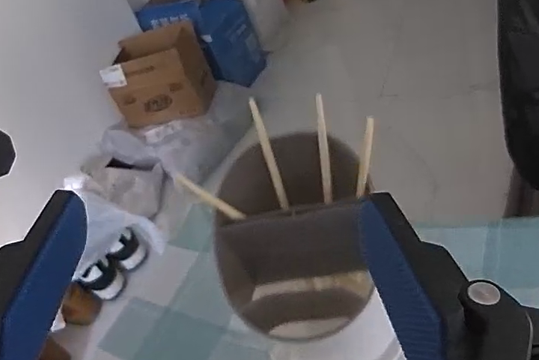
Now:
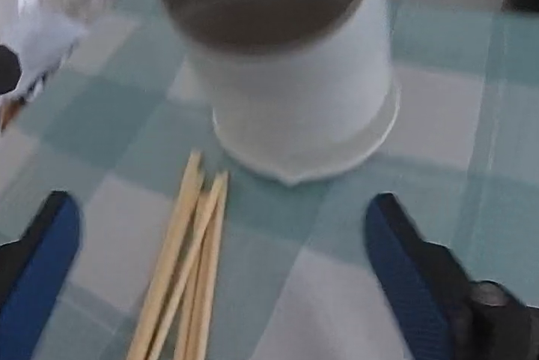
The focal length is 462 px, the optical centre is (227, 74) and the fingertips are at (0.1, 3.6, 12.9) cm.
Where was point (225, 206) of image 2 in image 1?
out of view
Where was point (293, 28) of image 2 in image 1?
[325, 312]
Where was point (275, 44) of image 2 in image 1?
[312, 321]
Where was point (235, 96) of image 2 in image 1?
[286, 344]
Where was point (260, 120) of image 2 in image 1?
[305, 355]
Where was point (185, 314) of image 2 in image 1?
out of view
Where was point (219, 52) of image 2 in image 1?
[272, 331]
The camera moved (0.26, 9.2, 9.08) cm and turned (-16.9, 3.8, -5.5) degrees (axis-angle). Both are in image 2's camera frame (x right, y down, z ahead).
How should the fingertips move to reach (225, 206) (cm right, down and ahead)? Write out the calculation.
In image 1: out of view, so can't triangulate
Depth by eye ~ 25.6 cm
Right of the camera ~ -0.1 cm
Down from the camera ~ 7.5 cm
From the fingertips = (right, down, depth) - fingertips = (-0.1, 7.5, 25.6) - (0.1, 3.6, 12.9) = (-0.2, 3.9, 12.7) cm
Would the fingertips close on that exact spot? no
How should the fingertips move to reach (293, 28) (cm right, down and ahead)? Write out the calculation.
In image 1: (325, 312)
Lens distortion: too large to triangulate
Depth by eye ~ 20.3 cm
Right of the camera = (x - centre x) * depth / focal length = (293 - 227) * 20.3 / 462 = 2.9 cm
Down from the camera = (y - centre y) * depth / focal length = (28 - 74) * 20.3 / 462 = -2.0 cm
From the fingertips = (right, down, depth) - fingertips = (2.9, -2.0, 20.3) - (0.1, 3.6, 12.9) = (2.8, -5.6, 7.4) cm
Would the fingertips close on that exact spot? no
